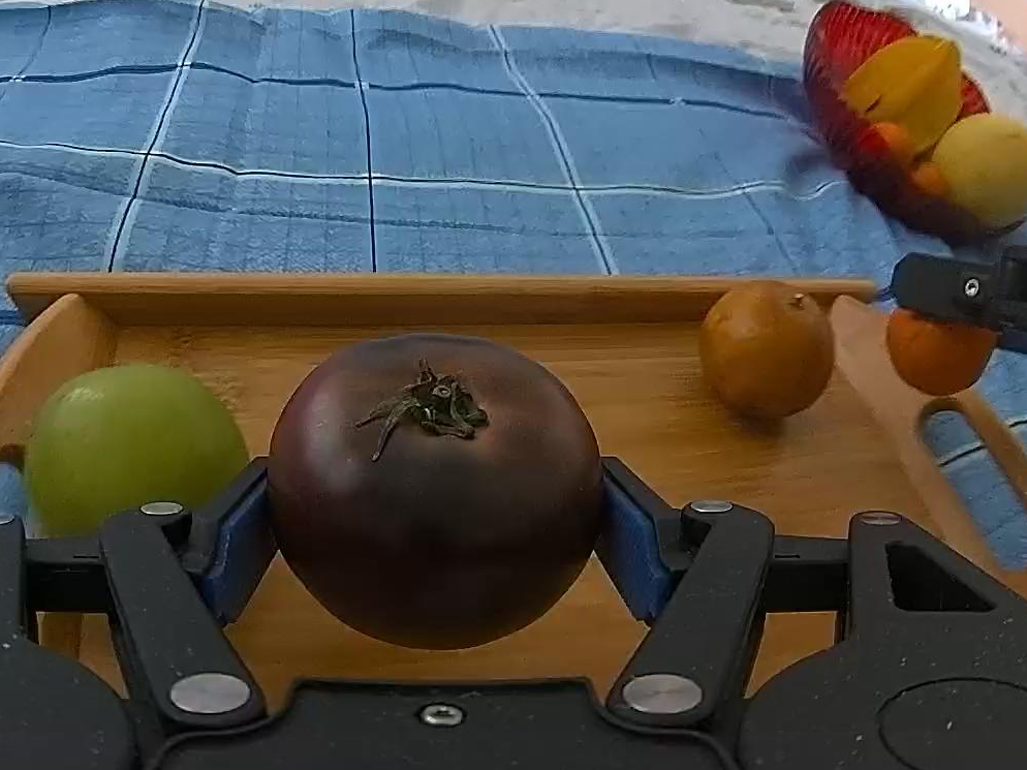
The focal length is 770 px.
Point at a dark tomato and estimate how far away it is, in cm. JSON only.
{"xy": [435, 491], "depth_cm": 11.5}
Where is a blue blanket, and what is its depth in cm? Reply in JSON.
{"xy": [239, 150], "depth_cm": 36.9}
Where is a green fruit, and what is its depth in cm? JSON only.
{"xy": [130, 444], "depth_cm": 17.0}
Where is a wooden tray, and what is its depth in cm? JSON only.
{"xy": [634, 391], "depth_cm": 27.8}
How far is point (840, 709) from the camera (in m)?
0.053
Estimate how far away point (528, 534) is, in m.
0.116
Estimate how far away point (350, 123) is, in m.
0.406
